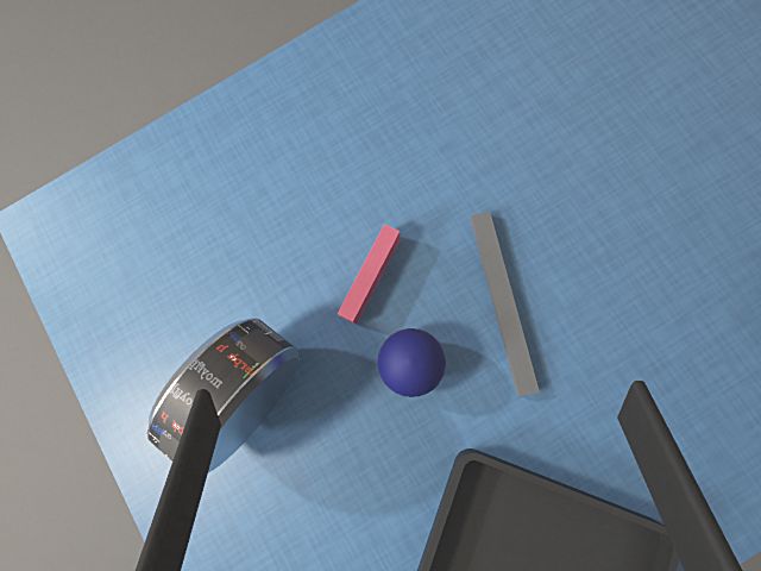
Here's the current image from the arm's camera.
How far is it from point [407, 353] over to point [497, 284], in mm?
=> 77 mm
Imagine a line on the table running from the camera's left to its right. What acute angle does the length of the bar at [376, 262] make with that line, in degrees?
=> 63°
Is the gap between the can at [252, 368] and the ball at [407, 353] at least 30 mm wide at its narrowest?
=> yes
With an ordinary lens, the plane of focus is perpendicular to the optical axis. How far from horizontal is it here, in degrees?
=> 11°
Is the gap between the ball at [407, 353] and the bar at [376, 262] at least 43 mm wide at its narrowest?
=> no
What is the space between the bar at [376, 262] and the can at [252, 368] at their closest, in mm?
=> 33 mm
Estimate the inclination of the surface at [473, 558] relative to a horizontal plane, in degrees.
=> 0°
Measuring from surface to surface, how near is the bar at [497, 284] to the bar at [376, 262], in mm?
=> 47 mm
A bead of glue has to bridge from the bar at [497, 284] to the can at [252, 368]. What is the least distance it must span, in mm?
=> 122 mm
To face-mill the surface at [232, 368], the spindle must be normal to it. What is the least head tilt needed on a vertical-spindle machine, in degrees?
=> 28°
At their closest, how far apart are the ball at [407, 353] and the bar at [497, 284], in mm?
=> 39 mm
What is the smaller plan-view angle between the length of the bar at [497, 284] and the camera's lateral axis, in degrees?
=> 77°
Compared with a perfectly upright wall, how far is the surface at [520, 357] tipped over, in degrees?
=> 90°
